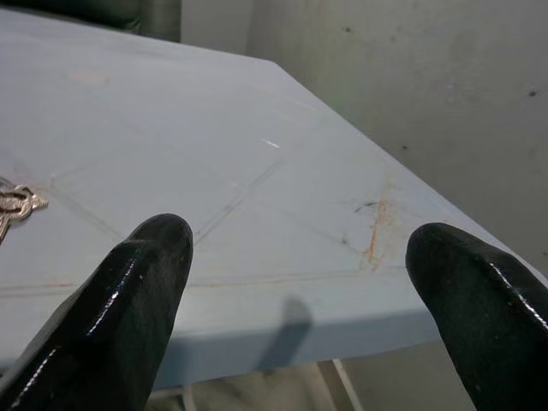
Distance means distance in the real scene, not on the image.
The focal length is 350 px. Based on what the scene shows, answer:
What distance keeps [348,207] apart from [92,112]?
0.271 meters

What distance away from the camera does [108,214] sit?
0.219m

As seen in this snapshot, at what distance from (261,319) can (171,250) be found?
0.107m

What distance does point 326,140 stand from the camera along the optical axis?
443mm

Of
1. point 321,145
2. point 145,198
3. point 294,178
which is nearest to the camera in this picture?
point 145,198

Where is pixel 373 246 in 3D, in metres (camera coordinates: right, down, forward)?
(0.075, 0.031, 0.257)

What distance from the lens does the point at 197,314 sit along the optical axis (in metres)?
0.171

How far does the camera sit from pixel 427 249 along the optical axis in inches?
3.68

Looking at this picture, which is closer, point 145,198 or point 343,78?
point 145,198

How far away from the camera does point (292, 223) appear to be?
256 millimetres

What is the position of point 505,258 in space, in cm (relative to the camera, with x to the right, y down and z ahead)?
(5.0, 1.2, 7.4)

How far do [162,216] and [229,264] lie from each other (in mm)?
111

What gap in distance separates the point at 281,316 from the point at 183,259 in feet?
0.335

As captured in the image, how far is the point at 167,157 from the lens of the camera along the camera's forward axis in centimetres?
30.3

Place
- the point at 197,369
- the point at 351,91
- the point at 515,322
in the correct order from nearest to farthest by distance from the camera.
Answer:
the point at 515,322
the point at 197,369
the point at 351,91

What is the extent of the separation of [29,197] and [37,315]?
0.093 metres

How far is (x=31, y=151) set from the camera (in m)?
0.261

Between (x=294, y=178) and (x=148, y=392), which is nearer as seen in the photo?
(x=148, y=392)

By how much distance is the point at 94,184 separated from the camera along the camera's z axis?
0.243 metres

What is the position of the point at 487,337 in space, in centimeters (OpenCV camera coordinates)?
(4.4, 2.7, 7.0)

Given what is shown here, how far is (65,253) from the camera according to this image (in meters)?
0.186

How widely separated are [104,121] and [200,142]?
0.096m

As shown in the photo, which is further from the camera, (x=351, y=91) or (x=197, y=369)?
(x=351, y=91)
